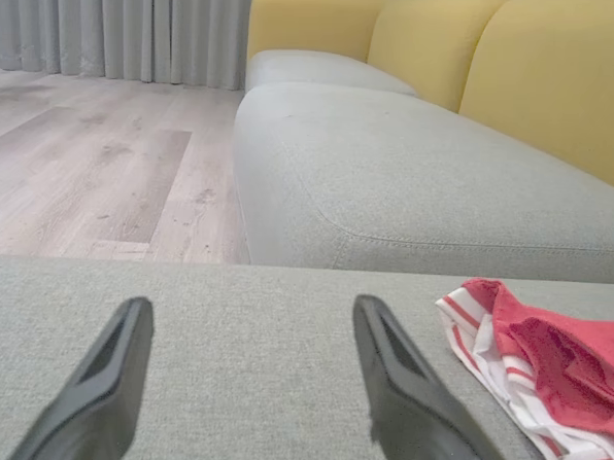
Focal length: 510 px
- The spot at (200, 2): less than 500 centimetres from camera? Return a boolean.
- True
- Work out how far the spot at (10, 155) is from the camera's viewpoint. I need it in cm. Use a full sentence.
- The camera sees the spot at (10, 155) at a depth of 165.3 centimetres.
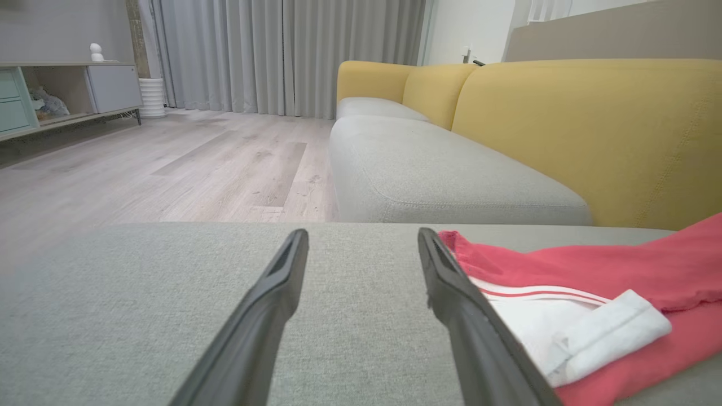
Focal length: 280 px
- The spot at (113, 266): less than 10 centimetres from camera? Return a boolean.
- False
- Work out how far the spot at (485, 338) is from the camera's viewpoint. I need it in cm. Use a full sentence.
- The camera sees the spot at (485, 338) at a depth of 6.4 centimetres.
